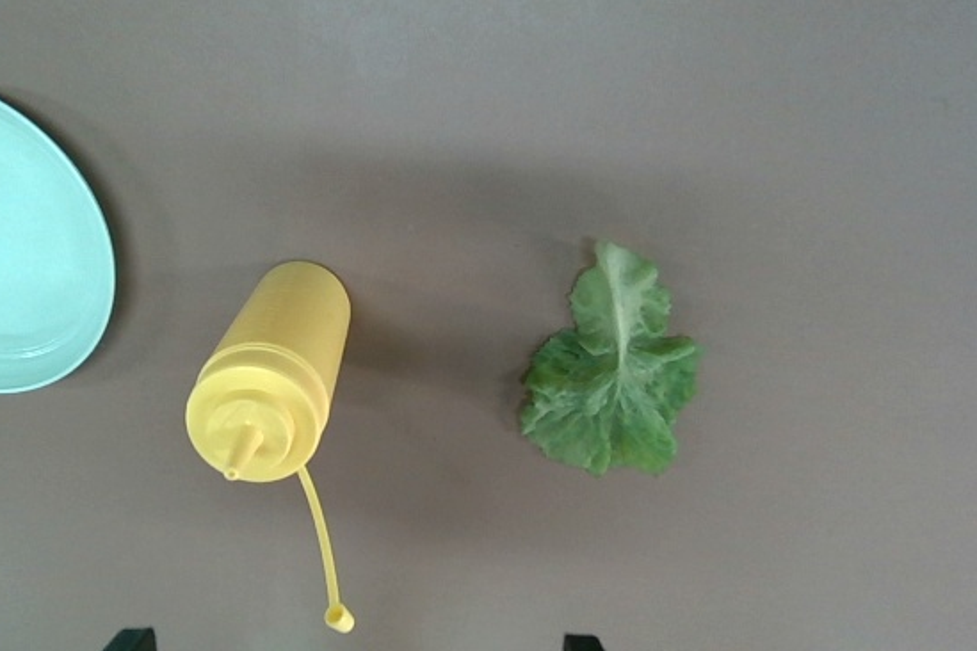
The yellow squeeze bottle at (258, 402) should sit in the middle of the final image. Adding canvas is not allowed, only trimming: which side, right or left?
right
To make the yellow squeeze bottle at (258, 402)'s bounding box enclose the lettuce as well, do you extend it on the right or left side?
right
